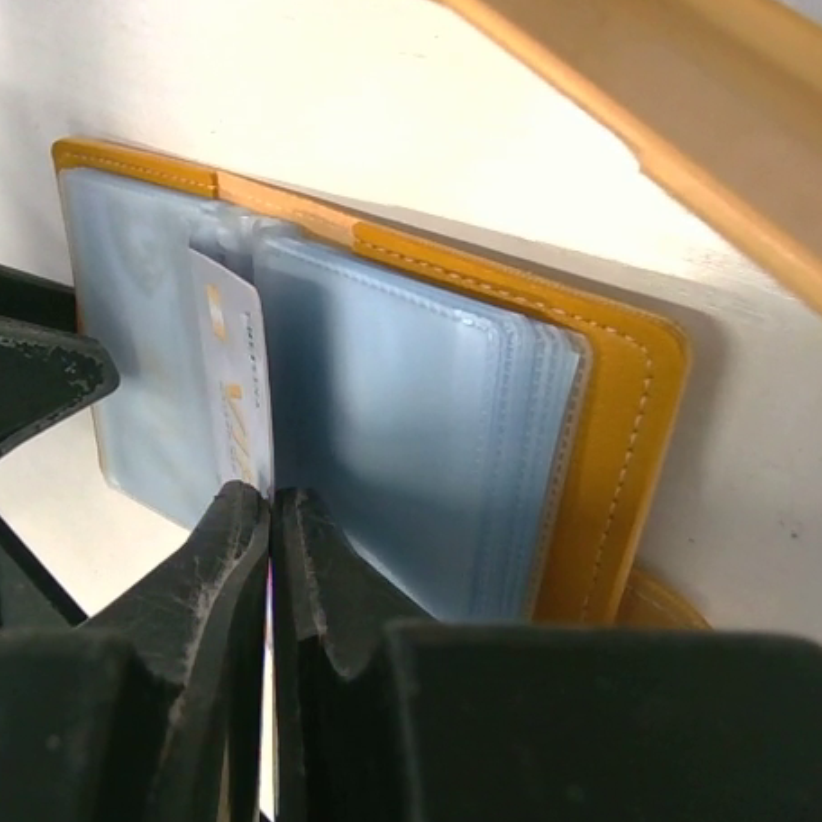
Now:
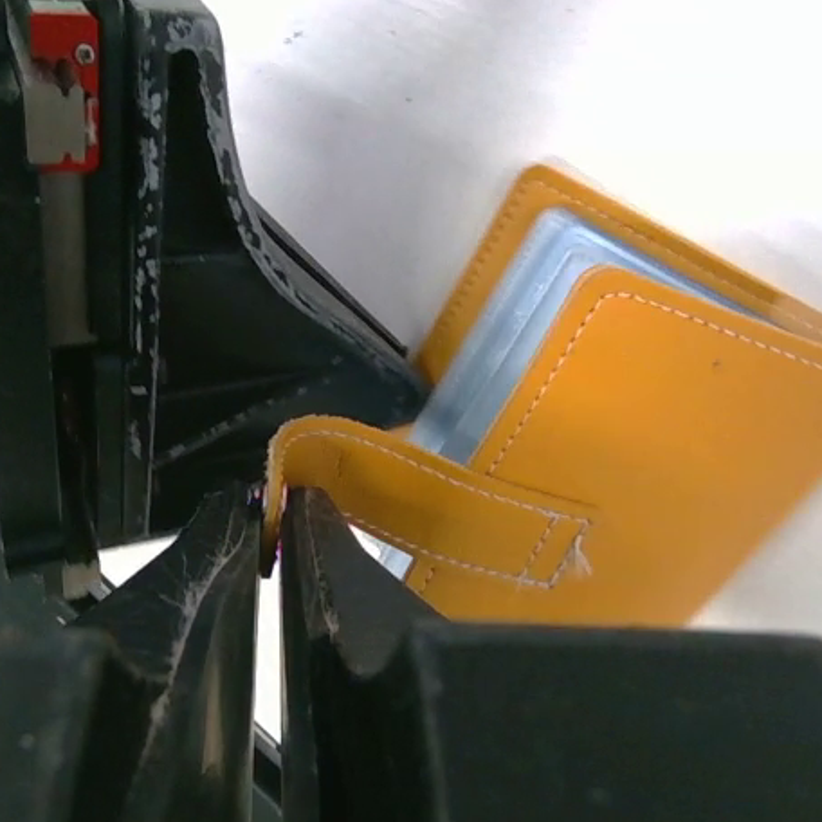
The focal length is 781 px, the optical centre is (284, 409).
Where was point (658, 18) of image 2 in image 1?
[272, 132]
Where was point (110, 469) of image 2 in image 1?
moved
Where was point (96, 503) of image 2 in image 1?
moved
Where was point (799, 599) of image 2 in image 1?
hidden
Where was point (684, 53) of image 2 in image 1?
[300, 162]
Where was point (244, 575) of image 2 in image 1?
on the gripper
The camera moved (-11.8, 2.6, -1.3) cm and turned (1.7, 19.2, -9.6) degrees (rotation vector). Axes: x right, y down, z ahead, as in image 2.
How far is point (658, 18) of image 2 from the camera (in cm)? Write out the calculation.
In image 1: (272, 132)
Lens distortion: small
Without the rotation = (272, 132) rotated by (-1.7, -19.2, 9.6) degrees = (50, 123)
Parallax in x = 50 − 658 = -608 px
Pixels from centre = 50 − 284 = -234 px
Depth = (focal length × move right − pixels from centre × move ahead) / parallax = (781 × (-11.8) − (-234) × (-1.3)) / (-608) = (-9215.8 − 304.2) / (-608) = -9520 / (-608) = 15.7 cm
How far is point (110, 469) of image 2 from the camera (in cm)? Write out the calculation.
In image 1: it moved, so can't triangulate
Depth ≈ 13.0 cm
